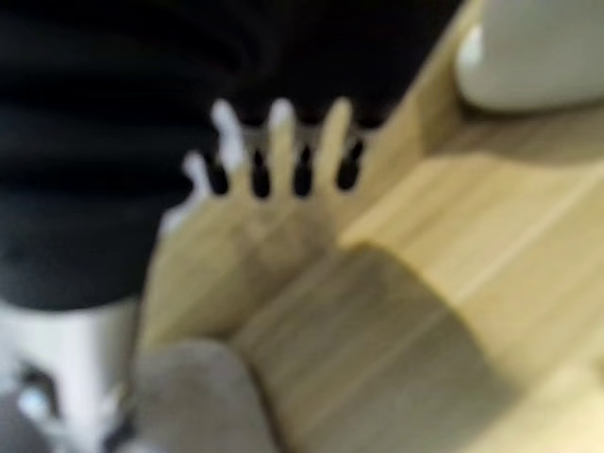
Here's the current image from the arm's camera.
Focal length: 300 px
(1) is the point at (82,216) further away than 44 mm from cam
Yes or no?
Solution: Yes
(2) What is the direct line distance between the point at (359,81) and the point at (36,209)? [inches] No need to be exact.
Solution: 4
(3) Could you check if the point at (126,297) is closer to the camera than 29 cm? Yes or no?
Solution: Yes
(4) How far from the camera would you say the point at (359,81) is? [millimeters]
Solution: 85
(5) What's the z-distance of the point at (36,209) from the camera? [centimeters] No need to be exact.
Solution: 7
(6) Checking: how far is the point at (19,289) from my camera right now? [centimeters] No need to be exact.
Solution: 10
